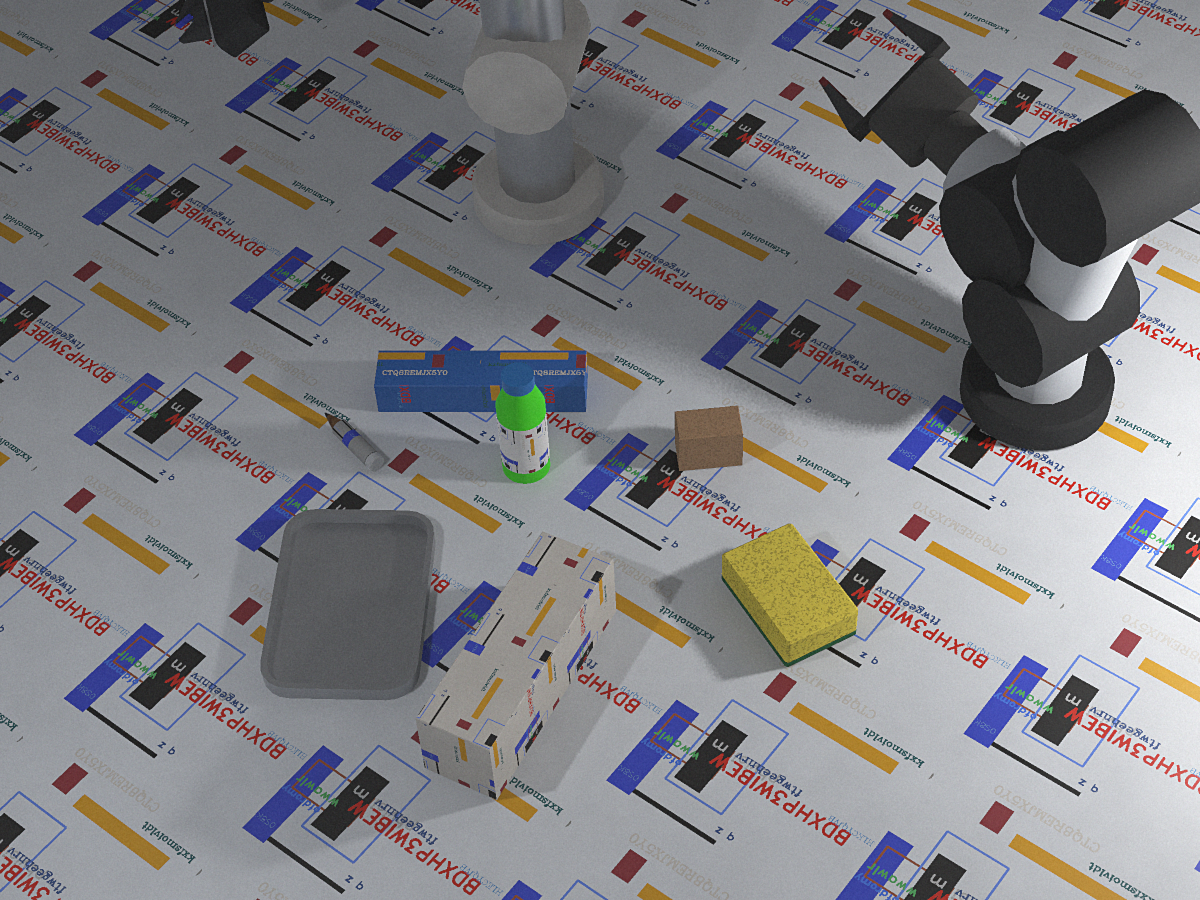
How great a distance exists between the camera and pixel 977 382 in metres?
2.052

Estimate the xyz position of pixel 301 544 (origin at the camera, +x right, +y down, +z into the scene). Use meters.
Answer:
(-0.276, 0.087, 1.997)

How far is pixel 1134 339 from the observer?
2.127 m

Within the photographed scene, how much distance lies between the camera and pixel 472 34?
8.084ft

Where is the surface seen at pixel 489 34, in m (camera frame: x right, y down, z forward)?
(-0.107, -0.401, 2.083)

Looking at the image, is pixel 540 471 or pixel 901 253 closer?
pixel 540 471

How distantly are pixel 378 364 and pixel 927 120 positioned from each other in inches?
22.46

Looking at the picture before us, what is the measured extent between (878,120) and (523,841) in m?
0.749

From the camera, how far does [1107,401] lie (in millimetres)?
2034

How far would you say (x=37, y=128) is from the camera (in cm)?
238.8

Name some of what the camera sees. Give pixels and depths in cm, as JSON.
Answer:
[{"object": "marker", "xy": [355, 443], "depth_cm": 205.5}, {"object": "sponge", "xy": [789, 594], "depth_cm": 189.8}]

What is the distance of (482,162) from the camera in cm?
227.4

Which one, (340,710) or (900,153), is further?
(900,153)

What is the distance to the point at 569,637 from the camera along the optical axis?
1.844 meters

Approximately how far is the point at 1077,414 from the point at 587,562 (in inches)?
19.59

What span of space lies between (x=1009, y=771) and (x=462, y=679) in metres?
0.466

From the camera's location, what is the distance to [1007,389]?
204.0cm

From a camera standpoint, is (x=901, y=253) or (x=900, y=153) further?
(x=901, y=253)
